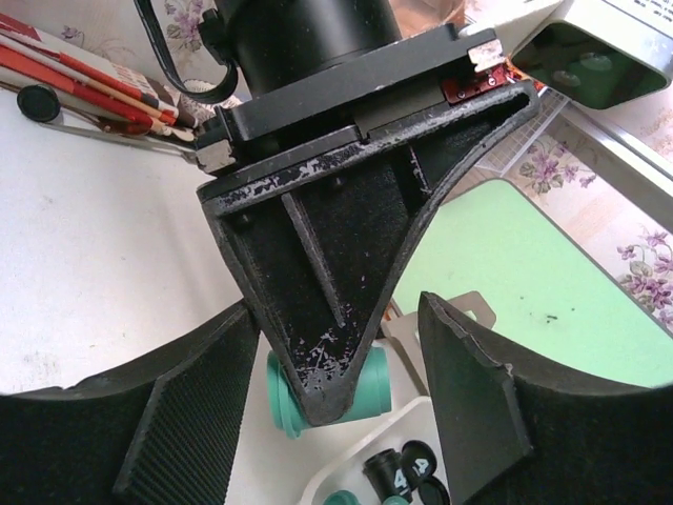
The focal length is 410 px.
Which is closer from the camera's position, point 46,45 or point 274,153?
point 274,153

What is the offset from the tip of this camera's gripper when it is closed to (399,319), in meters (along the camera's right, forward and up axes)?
(0.081, 0.378, -0.064)

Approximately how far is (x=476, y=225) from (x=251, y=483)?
42.1 centimetres

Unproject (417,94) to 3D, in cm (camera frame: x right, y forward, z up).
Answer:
(2.1, 10.9, 4.2)

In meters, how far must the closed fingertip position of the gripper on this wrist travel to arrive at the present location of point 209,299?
0.284

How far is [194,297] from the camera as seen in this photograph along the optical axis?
15.48 inches

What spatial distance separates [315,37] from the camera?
113mm

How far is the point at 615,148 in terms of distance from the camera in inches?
21.56

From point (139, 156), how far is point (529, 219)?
0.507m

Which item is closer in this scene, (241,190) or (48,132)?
(241,190)

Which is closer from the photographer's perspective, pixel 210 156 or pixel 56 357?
pixel 210 156

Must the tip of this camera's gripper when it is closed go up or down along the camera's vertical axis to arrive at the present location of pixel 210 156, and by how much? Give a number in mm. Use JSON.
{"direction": "up", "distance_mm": 43}

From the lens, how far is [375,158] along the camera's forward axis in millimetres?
116

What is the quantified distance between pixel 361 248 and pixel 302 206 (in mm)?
21

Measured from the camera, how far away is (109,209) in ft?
1.333

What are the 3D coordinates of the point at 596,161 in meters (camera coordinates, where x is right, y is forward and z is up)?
(0.366, 0.581, 0.133)

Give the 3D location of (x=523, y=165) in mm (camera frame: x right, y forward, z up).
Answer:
(292, 655, 142)

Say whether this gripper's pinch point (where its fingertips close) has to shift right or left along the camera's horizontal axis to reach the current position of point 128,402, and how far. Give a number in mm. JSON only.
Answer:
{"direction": "left", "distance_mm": 27}

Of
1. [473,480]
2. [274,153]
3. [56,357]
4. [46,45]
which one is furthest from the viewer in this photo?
[46,45]

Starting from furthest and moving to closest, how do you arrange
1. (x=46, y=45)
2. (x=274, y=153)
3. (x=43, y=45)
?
(x=46, y=45) → (x=43, y=45) → (x=274, y=153)

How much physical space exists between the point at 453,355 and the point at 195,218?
43.4cm

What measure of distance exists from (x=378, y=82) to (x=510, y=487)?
0.302 feet

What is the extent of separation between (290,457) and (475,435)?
0.283 metres

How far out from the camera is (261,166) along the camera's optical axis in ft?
0.357

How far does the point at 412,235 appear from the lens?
0.119 m

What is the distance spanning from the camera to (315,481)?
256 mm

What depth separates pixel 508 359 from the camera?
0.084 meters
